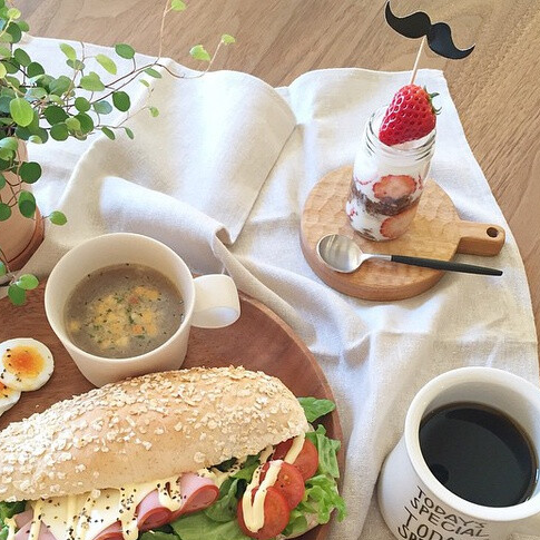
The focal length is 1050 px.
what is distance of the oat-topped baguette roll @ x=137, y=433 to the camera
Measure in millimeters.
About 656 millimeters.
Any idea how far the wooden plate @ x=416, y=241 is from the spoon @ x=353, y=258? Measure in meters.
About 0.05 meters.
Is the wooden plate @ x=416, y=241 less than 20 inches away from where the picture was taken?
No.
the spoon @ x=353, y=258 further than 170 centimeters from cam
No.
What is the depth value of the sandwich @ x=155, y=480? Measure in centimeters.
About 66 centimeters.
